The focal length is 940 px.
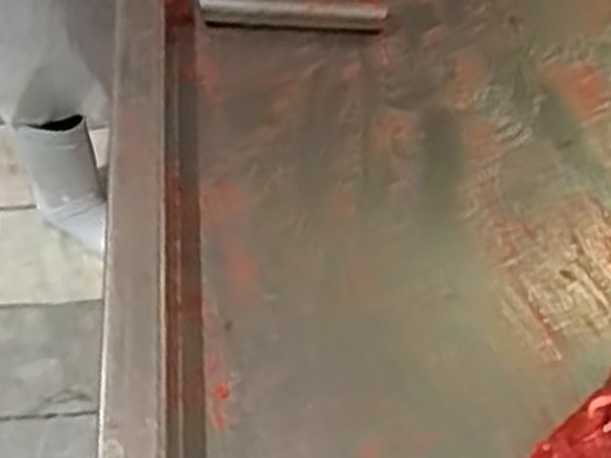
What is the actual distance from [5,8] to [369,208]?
747 millimetres

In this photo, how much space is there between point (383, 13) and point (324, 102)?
0.314ft

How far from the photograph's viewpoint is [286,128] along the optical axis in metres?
0.712

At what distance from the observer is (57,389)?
1.437m

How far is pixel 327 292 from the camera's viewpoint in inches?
25.13

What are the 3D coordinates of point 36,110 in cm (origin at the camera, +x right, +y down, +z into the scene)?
(-39.5, -17.4, 137.6)

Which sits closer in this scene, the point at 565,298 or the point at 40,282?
the point at 565,298

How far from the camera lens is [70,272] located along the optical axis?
1588mm

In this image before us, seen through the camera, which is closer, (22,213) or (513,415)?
(513,415)

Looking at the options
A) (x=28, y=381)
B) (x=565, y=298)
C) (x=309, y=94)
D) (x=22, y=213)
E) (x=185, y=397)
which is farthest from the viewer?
(x=22, y=213)

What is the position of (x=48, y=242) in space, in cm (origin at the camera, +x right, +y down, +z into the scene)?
(-44.4, 2.4, 161.7)

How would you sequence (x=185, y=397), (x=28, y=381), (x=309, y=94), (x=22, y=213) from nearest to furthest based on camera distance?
(x=185, y=397)
(x=309, y=94)
(x=28, y=381)
(x=22, y=213)

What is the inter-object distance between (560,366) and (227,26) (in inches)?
14.61

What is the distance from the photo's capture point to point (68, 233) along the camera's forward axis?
1622 mm

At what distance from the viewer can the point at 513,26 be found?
2.624 ft

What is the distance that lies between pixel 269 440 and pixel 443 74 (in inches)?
13.42

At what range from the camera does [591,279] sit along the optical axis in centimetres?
66.8

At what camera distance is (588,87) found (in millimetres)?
763

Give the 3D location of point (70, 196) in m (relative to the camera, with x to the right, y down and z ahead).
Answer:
(-0.391, -0.054, 1.557)

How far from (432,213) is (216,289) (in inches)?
6.69

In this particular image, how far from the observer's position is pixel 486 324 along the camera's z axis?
2.088ft

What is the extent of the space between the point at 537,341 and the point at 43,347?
3.438 feet

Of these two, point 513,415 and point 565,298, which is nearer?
point 513,415
